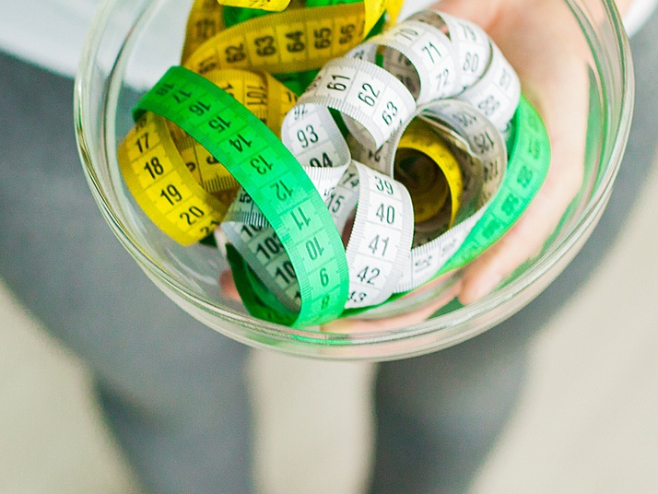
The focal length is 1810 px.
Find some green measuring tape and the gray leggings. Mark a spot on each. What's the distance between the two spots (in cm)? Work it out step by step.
Green measuring tape: pixel (483, 228), depth ≈ 65.7 cm
Gray leggings: pixel (197, 364), depth ≈ 82.8 cm
Offset across the image ≈ 13.3 cm
Depth offset = 82.8 - 65.7 = 17.1 cm
Distance = √(offset across the image² + depth offset²) = √(13.3² + 17.1²) = 21.7 cm
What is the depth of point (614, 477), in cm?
126.1
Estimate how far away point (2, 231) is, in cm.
76.7
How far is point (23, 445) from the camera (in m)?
1.252
